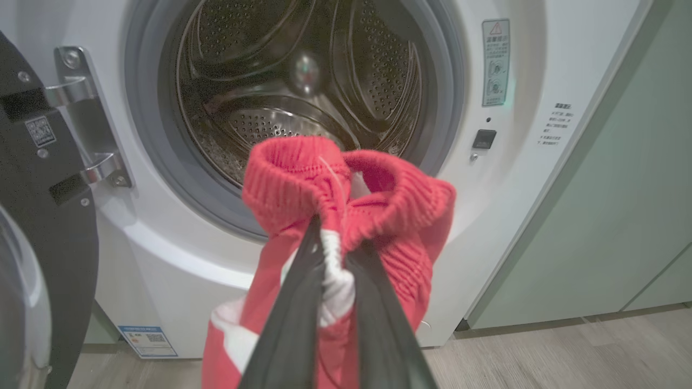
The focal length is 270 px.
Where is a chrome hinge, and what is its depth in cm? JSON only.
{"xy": [71, 96], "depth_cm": 21.7}
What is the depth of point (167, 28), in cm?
21.5
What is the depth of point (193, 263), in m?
0.356
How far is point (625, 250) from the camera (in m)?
0.447
